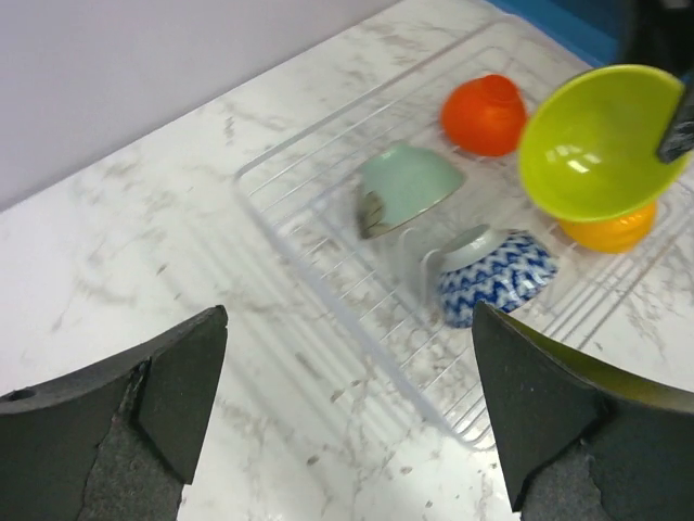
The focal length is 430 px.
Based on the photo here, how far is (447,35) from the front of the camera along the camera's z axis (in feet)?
2.148

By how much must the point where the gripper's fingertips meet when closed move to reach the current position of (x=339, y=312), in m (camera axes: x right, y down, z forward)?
(-0.012, 0.034, 0.295)

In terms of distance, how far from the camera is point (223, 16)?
48.8cm

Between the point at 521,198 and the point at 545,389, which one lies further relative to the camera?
the point at 521,198

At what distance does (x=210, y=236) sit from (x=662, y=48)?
0.440 metres

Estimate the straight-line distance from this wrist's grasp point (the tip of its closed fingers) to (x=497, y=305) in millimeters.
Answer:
222

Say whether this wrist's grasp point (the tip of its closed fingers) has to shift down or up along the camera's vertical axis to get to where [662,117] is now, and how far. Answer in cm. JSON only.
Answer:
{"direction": "up", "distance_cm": 11.5}

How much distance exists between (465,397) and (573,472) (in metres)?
0.356

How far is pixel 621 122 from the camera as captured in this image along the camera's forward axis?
0.992 ft

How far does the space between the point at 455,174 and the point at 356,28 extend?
38.5 centimetres

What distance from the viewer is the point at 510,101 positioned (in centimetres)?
49.2

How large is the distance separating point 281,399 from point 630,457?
37.2cm

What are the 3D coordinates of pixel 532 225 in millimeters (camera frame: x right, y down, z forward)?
(217, -44, 512)

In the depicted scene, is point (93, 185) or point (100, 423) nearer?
point (100, 423)

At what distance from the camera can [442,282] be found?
0.376 m

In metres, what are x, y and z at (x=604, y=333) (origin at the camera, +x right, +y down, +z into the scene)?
(0.274, 0.078, 0.459)

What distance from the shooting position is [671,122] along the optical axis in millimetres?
268

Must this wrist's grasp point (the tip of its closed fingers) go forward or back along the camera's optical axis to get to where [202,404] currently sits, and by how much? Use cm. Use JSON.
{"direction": "back", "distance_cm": 2.5}

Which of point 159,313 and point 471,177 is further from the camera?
point 471,177

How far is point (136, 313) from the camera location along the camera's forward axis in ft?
1.408

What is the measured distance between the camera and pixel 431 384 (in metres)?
0.421

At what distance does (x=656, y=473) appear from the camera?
0.060 m

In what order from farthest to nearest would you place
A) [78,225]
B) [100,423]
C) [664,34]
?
1. [78,225]
2. [664,34]
3. [100,423]

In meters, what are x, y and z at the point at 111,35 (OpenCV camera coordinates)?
(-0.241, -0.225, 0.418)

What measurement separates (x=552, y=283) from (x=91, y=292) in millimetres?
498

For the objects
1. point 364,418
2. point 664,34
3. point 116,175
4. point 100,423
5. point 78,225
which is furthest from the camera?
point 116,175

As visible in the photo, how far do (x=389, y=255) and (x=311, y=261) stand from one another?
0.287 feet
